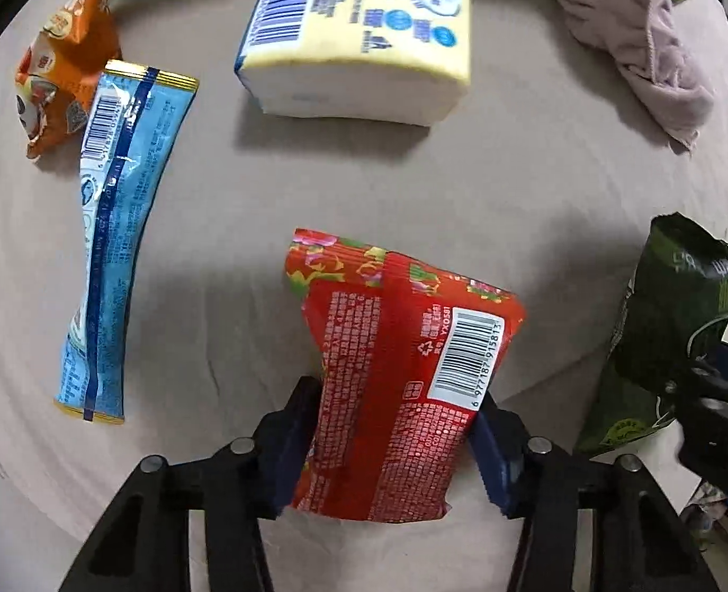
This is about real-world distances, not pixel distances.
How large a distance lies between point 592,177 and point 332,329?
0.107m

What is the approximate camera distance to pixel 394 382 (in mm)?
88

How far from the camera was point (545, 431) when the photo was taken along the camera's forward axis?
0.374 ft

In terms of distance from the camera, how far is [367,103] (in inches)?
3.10

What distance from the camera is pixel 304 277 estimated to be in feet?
0.290

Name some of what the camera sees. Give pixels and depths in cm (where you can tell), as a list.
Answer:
- red snack packet [402,360]: 8.7 cm
- round table [333,191]: 9.4 cm
- orange packet [63,69]
- green bag [661,328]
- yellow tissue pack [359,26]: 5.4 cm
- blue packet [116,233]: 8.6 cm

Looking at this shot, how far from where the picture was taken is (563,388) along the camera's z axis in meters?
0.110

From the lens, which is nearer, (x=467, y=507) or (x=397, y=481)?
(x=397, y=481)

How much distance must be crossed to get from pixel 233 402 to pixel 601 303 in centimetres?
14.6

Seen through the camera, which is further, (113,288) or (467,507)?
(467,507)

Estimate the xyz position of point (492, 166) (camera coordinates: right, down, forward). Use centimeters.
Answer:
(4.0, -4.2, 9.2)

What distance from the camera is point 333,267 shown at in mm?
88

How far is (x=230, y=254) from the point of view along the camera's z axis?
9.7cm

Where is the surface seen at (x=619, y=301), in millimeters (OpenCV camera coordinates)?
(105, 2, 104)

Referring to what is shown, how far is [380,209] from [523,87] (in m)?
0.070

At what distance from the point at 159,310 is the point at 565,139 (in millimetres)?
158

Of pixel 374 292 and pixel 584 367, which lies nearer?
pixel 374 292

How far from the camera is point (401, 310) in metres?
0.085
